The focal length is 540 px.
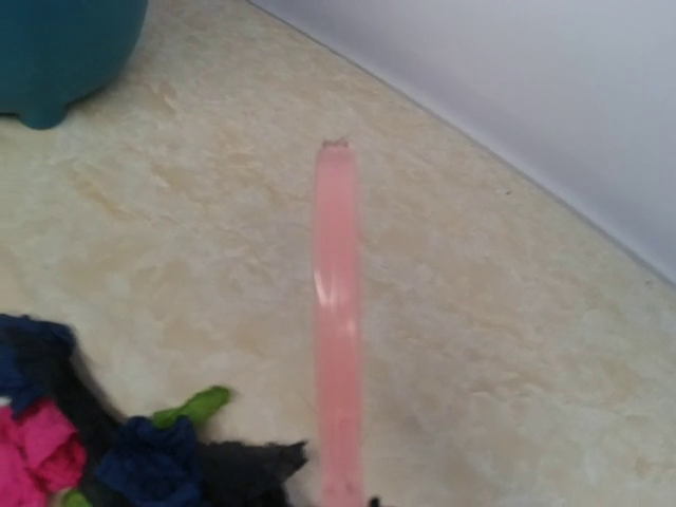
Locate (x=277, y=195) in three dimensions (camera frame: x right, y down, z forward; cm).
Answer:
(-4.2, -4.4, 40.3)

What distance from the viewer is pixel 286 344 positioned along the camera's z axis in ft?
1.067

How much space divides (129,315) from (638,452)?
371 mm

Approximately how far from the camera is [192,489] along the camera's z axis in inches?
8.64

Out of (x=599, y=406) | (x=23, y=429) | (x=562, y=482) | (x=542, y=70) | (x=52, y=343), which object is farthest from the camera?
(x=542, y=70)

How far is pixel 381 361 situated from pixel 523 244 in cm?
20.2

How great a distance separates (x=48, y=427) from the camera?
22.7 centimetres

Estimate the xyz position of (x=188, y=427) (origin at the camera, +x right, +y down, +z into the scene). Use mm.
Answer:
(-68, 82, 244)

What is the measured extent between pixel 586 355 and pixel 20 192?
0.436m

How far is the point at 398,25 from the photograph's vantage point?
0.546 m

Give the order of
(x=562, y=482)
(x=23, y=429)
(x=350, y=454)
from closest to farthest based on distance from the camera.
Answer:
(x=350, y=454)
(x=23, y=429)
(x=562, y=482)

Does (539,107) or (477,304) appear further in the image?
(539,107)

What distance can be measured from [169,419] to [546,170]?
0.463 metres

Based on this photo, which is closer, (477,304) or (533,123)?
(477,304)

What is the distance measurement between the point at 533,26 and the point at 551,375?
0.326 m

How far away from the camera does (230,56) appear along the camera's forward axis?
501 millimetres

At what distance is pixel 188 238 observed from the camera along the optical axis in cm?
35.1

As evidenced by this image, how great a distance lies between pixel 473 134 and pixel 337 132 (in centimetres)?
17.4

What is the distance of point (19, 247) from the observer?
303 mm

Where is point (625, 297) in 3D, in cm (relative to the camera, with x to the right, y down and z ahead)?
(27.6, 4.1, 47.0)

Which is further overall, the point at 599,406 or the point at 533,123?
the point at 533,123

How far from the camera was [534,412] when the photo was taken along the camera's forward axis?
353 millimetres

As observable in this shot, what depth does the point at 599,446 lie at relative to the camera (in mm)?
352
